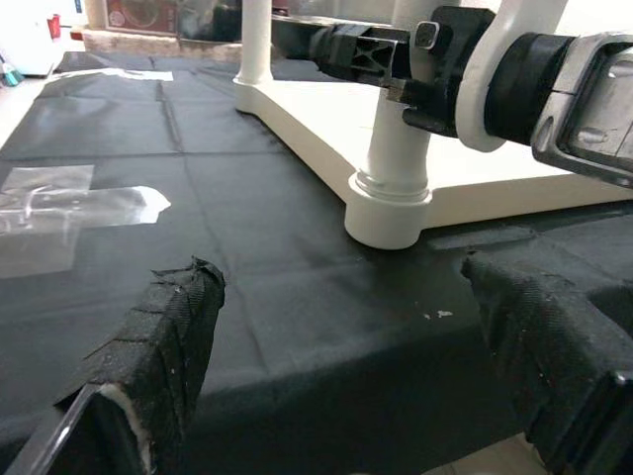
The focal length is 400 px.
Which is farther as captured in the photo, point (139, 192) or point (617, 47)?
point (139, 192)

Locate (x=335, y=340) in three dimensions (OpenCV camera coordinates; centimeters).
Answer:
(0.8, 5.0, 19.7)

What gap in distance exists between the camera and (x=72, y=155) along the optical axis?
34.9cm

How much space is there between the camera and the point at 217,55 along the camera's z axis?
1.176 meters

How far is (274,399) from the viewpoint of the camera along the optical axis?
17.5 cm

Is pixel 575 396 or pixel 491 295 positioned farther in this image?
pixel 491 295

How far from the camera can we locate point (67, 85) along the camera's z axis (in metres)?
0.543

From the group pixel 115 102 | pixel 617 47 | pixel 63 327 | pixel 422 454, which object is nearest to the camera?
pixel 617 47

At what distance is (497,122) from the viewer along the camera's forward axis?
0.585 feet

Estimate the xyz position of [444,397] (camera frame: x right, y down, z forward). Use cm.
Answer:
(6.8, 8.6, 21.7)

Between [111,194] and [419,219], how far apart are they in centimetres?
22.4

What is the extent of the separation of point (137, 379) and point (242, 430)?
12.4cm

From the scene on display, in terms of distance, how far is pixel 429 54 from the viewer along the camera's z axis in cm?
18.8

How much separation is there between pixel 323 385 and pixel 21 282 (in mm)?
162

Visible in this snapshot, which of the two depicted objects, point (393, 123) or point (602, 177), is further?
point (393, 123)

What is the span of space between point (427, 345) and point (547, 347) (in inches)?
5.48

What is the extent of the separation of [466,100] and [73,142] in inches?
13.96

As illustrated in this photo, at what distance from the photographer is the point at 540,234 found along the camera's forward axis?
0.317 m

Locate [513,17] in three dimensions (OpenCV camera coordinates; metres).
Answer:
(0.080, -0.091, 0.166)

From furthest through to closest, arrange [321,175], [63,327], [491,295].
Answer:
[321,175], [63,327], [491,295]

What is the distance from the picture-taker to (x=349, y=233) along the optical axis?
285 millimetres

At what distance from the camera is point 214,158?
1.245 ft

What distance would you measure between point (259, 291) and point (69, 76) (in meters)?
0.559
